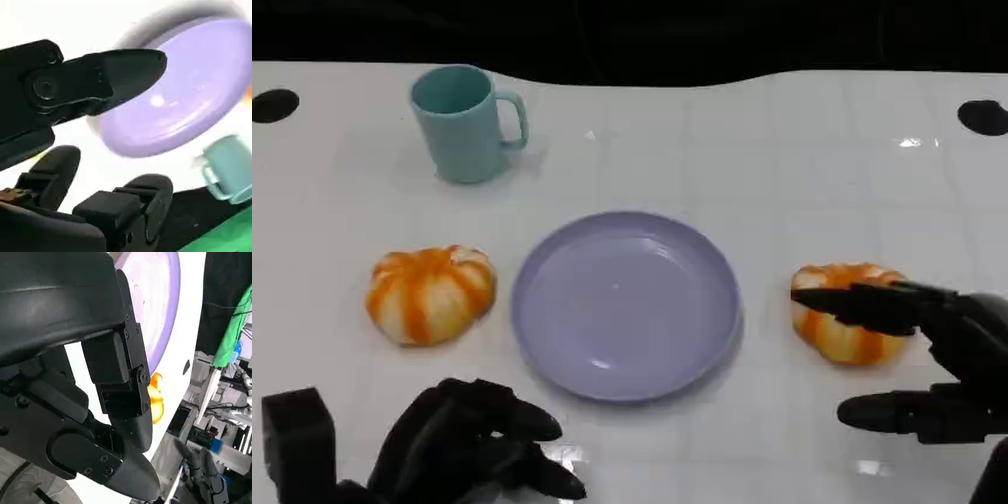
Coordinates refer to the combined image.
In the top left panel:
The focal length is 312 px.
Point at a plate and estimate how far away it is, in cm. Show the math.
Location: (189, 90)
Endpoints: (132, 157), (236, 18)
Size in pixels = √((236 - 132)² + (157 - 18)²) = 174 px
Physical size ≈ 18.5 cm
Distance from the camera = focal length × physical size / size in pixels = 312 × 18.5 / 174 = 33.2 cm
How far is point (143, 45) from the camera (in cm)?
28.7
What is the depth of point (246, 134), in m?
0.55
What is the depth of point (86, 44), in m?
0.26
